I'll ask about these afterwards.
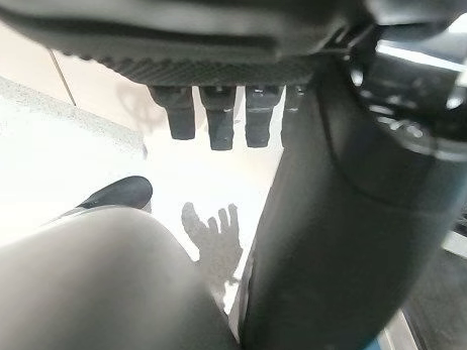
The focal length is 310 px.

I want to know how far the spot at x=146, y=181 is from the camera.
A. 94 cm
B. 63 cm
B. 63 cm
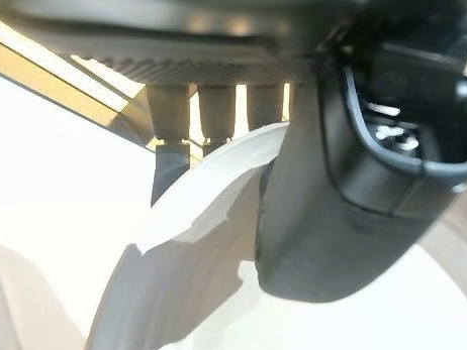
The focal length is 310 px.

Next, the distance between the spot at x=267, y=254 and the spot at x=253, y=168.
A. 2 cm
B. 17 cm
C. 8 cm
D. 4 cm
D. 4 cm
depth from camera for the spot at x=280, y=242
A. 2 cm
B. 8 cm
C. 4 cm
B. 8 cm
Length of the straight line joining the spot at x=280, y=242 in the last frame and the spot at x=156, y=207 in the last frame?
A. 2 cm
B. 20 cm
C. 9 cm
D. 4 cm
D. 4 cm
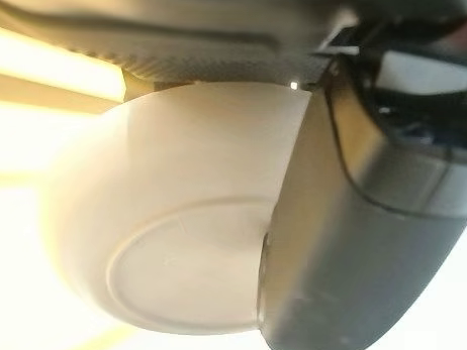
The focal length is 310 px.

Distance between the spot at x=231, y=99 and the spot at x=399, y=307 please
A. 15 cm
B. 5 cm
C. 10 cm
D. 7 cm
D. 7 cm
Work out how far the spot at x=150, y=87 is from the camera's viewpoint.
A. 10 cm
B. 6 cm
A. 10 cm
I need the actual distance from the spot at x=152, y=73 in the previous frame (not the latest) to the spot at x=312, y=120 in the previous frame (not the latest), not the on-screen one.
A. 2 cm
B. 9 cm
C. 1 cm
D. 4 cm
D. 4 cm
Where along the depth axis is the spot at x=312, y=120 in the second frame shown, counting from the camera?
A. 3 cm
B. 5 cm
B. 5 cm
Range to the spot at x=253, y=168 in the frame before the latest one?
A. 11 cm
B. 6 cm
A. 11 cm
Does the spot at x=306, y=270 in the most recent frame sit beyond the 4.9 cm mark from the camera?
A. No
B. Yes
B. Yes
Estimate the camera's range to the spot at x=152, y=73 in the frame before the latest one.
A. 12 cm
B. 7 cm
B. 7 cm
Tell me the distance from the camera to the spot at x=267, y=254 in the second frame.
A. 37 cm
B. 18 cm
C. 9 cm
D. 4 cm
C. 9 cm
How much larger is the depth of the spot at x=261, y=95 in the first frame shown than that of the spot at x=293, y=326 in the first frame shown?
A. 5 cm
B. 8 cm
A. 5 cm
